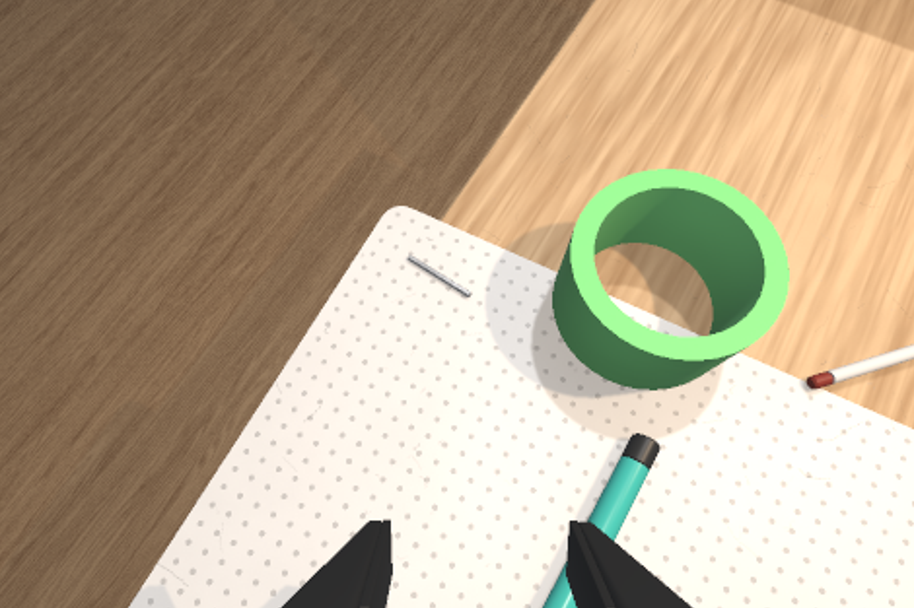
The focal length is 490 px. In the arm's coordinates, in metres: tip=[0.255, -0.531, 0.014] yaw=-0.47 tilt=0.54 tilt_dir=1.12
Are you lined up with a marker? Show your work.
Marker: pixel (559, 597)
Where the gripper would land: (471, 536)
Offset right in the picture ≈ 0.037 m
Offset up in the picture ≈ -0.025 m
Picture right, in the arm's axes = (cos(yaw), sin(yaw)) = (cos(-0.47), sin(-0.47)) = (0.892, -0.453)
Picture up, in the arm's axes = (-sin(yaw), cos(yaw)) = (0.453, 0.892)
Move = offset right × picture right + offset up × picture up = 0.037 × (0.892, -0.453) + (-0.025) × (0.453, 0.892) = (0.022, -0.039) m
New position = tip + move = (0.255, -0.531) + (0.022, -0.039) = (0.277, -0.570) m
Length of the move = √(0.022² + (-0.039)²) = 0.045 m
Lined up (within 0.02 m)? 0.045 ≥ 0.02, so no
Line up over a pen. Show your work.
Pen: pixel (881, 362)
Where the gripper would land: (471, 536)
Offset right in the picture ≈ 0.208 m
Offset up in the picture ≈ 0.083 m
Picture right, in the arm's axes = (cos(yaw), sin(yaw)) = (cos(-0.47), sin(-0.47)) = (0.892, -0.453)
Picture up, in the arm's axes = (-sin(yaw), cos(yaw)) = (0.453, 0.892)
Move = offset right × picture right + offset up × picture up = 0.208 × (0.892, -0.453) + 0.083 × (0.453, 0.892) = (0.223, -0.020) m
New position = tip + move = (0.255, -0.531) + (0.223, -0.020) = (0.478, -0.551) m
Length of the move = √(0.223² + (-0.020)²) = 0.224 m
Lined up before moving (within 0.02 m)? 0.224 ≥ 0.02, so no
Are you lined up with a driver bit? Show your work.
Driver bit: pixel (440, 276)
Where the gripper would land: (471, 536)
Offset right in the picture ≈ -0.016 m
Offset up in the picture ≈ 0.135 m
Picture right, in the arm's axes = (cos(yaw), sin(yaw)) = (cos(-0.47), sin(-0.47)) = (0.892, -0.453)
Picture up, in the arm's axes = (-sin(yaw), cos(yaw)) = (0.453, 0.892)
Move = offset right × picture right + offset up × picture up = -0.016 × (0.892, -0.453) + 0.135 × (0.453, 0.892) = (0.047, 0.128) m
New position = tip + move = (0.255, -0.531) + (0.047, 0.128) = (0.302, -0.403) m
Length of the move = √(0.047² + 0.128²) = 0.136 m
Lined up (within 0.02 m)? 0.136 ≥ 0.02, so no
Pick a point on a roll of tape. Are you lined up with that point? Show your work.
Roll of tape: pixel (701, 239)
Where the gripper would land: (471, 536)
Offset right in the picture ≈ 0.120 m
Offset up in the picture ≈ 0.146 m
Picture right, in the arm's axes = (cos(yaw), sin(yaw)) = (cos(-0.47), sin(-0.47)) = (0.892, -0.453)
Picture up, in the arm's axes = (-sin(yaw), cos(yaw)) = (0.453, 0.892)
Move = offset right × picture right + offset up × picture up = 0.120 × (0.892, -0.453) + 0.146 × (0.453, 0.892) = (0.173, 0.076) m
New position = tip + move = (0.255, -0.531) + (0.173, 0.076) = (0.428, -0.455) m
Length of the move = √(0.173² + 0.076²) = 0.189 m
Lined up (within 0.02 m)? 0.189 ≥ 0.02, so no
